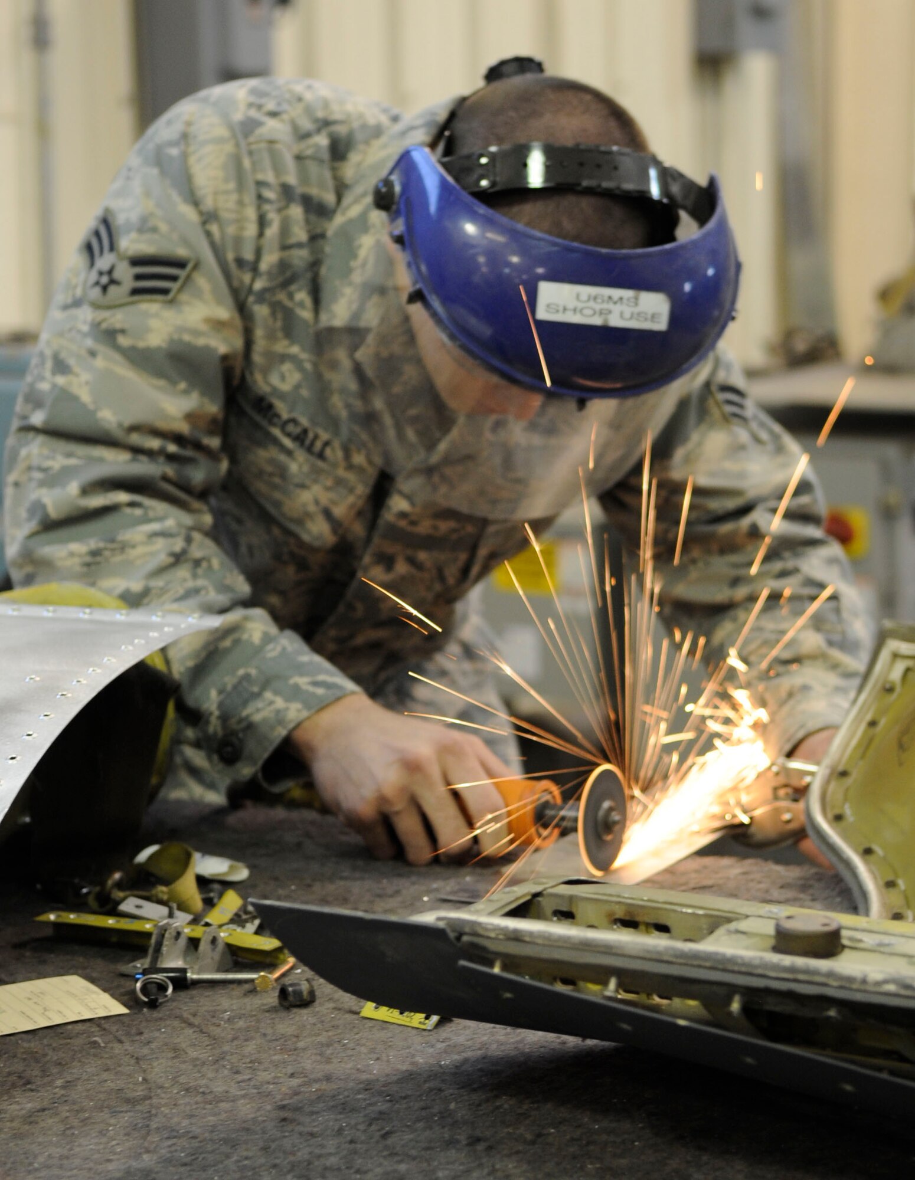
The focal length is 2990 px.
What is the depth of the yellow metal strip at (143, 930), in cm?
175.4
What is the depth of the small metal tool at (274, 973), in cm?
170.0
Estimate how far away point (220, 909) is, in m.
1.808
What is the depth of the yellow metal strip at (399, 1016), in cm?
166.5
